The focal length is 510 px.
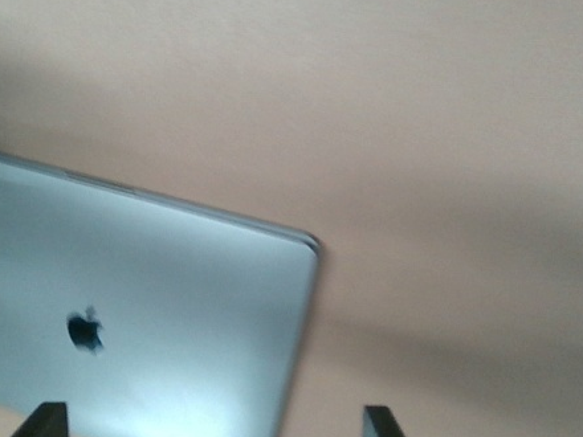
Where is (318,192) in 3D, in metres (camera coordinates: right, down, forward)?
(0.016, -0.016, 0.316)

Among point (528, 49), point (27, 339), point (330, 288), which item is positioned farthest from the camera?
point (27, 339)

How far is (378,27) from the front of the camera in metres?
0.288

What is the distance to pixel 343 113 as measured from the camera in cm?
30.2

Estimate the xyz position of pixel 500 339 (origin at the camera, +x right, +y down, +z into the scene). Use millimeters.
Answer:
(125, 73, 316)

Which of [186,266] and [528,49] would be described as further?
[186,266]

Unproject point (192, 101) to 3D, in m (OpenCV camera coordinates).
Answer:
(-0.062, -0.073, 0.317)

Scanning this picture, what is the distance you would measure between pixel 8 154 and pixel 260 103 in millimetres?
189

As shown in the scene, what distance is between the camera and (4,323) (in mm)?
378

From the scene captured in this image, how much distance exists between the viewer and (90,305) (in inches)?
14.09

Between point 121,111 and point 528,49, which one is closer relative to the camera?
point 528,49

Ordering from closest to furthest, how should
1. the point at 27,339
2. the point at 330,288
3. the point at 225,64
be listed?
the point at 225,64 < the point at 330,288 < the point at 27,339

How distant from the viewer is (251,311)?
0.335m

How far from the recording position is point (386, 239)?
0.315 metres

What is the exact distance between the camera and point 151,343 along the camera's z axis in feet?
1.167

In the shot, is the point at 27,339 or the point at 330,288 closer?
the point at 330,288

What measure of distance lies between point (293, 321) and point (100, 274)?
0.139 meters

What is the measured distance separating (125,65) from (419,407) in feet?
0.952

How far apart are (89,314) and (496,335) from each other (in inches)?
10.74

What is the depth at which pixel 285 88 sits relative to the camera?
0.999 feet

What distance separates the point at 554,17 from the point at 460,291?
0.510 ft

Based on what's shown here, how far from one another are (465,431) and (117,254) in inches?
10.15

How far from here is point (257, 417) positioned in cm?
35.4
